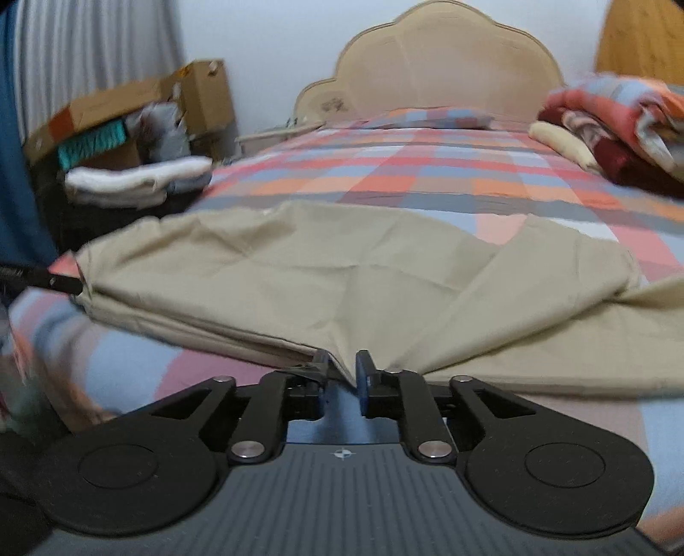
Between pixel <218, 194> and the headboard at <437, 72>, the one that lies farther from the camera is the headboard at <437, 72>.
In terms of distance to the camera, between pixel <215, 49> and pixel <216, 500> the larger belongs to pixel <215, 49>.
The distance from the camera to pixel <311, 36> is 148 centimetres.
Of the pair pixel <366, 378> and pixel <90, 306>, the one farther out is pixel <90, 306>.
